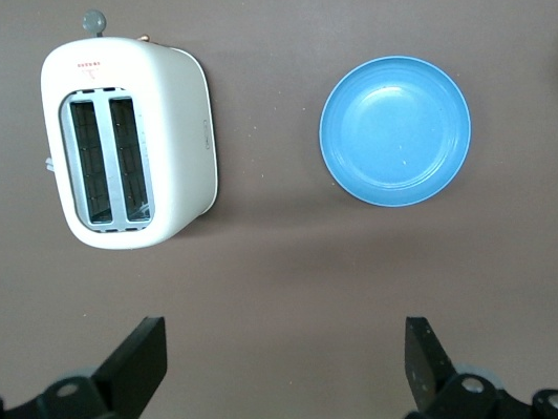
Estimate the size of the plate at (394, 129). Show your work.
Physical size ≈ 19.8 cm
Edge pixels: (319, 131), (470, 131)
Size in pixels = 470 - 319 = 151 px
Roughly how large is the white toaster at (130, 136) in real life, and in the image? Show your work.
Physical size ≈ 21.4 cm
Edge pixels: (116, 38), (146, 246)
Size in pixels = sqrt((146 - 116)^2 + (246 - 38)^2) = 210 px
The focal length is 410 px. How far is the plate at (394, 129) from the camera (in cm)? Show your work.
Depth = focal length * physical size / size in pixels = 410 * 19.8 / 151 = 53.8 cm
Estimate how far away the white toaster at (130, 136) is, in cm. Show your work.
Depth = focal length * physical size / size in pixels = 410 * 21.4 / 210 = 41.8 cm
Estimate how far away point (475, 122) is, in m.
0.549
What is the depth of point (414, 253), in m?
0.586
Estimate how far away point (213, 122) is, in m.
0.565
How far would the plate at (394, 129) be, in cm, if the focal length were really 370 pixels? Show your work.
Depth = focal length * physical size / size in pixels = 370 * 19.8 / 151 = 48.5 cm
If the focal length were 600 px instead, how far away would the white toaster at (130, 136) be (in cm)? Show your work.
Depth = focal length * physical size / size in pixels = 600 * 21.4 / 210 = 61.1 cm
